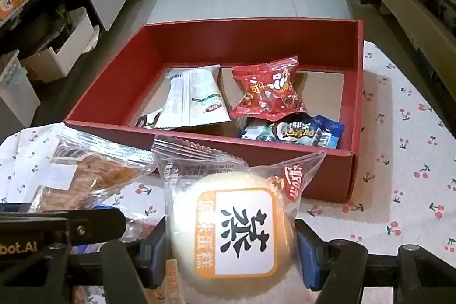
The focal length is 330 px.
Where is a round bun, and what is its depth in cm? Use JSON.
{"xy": [183, 227], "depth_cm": 11.7}
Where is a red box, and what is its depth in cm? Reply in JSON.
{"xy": [326, 46], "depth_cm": 35.1}
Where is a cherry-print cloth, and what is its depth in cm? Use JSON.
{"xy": [419, 190], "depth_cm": 25.6}
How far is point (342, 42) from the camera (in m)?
0.340
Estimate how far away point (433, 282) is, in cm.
6.9
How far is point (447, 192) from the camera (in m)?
0.246
